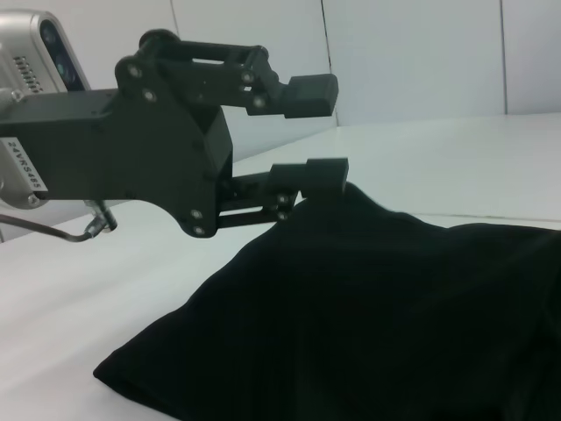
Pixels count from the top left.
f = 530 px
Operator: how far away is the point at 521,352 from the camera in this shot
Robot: I'd say 28.5 cm.
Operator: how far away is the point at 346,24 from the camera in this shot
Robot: I'd say 117.1 cm.
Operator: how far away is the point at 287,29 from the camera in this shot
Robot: I'd say 114.4 cm.
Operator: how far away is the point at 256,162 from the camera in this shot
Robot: I'd say 102.4 cm.
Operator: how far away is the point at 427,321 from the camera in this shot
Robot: I'd say 32.8 cm.
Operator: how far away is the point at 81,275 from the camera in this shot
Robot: I'd say 54.8 cm.
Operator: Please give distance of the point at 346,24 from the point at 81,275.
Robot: Just about 85.5 cm.
